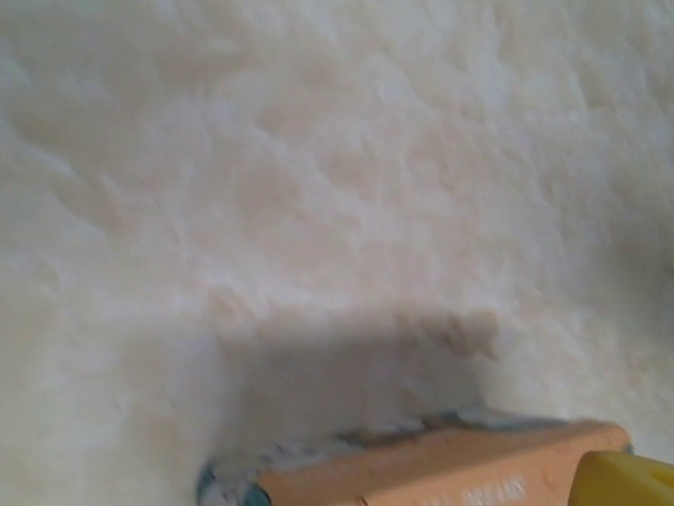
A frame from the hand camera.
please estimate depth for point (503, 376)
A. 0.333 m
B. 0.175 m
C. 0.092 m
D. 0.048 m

A

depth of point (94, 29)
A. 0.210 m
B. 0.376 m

A

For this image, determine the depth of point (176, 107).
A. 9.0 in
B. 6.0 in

A

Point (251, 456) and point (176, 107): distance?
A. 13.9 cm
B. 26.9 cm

A

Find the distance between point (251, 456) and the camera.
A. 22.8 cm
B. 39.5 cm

A

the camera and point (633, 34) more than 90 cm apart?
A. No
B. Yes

A

